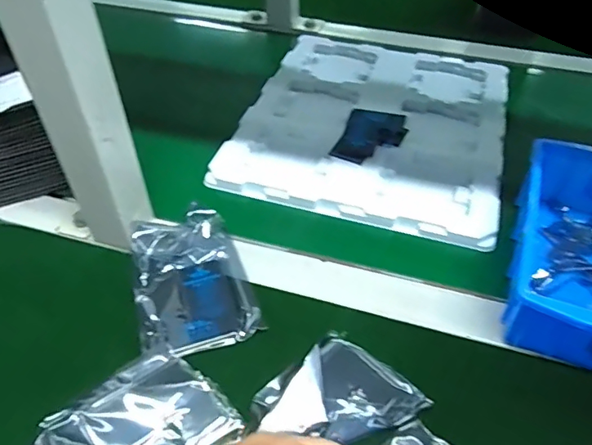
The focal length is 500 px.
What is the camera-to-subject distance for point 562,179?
1.535 ft

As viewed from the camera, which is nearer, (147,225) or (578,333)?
(578,333)

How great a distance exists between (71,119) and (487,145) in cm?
41.0

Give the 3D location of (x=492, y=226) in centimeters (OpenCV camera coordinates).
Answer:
(17.6, 0.4, 45.1)

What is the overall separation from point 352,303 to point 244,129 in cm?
25.1

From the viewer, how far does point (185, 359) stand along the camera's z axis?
0.36m

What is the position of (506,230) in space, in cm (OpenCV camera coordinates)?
(19.3, 0.7, 46.0)

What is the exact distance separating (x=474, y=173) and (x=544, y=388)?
0.23 metres

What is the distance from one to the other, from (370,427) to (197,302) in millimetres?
159

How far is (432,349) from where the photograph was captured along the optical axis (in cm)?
37.6

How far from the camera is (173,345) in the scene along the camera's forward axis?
1.203ft

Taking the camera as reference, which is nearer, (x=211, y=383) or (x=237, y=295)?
(x=211, y=383)

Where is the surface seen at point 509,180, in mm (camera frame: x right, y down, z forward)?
(212, -42, 498)

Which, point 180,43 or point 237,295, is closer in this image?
point 237,295

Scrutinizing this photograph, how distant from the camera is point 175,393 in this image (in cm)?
33.9

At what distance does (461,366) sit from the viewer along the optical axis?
0.37 meters

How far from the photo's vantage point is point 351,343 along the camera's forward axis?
371 millimetres

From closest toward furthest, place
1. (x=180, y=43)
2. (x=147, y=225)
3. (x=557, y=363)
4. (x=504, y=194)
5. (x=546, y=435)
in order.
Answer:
(x=546, y=435) → (x=557, y=363) → (x=147, y=225) → (x=504, y=194) → (x=180, y=43)

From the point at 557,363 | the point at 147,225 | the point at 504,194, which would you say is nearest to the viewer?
the point at 557,363

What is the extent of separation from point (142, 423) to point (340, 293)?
0.572 ft

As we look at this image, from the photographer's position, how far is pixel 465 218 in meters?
0.46

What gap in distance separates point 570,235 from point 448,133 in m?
0.17

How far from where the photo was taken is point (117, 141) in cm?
38.0
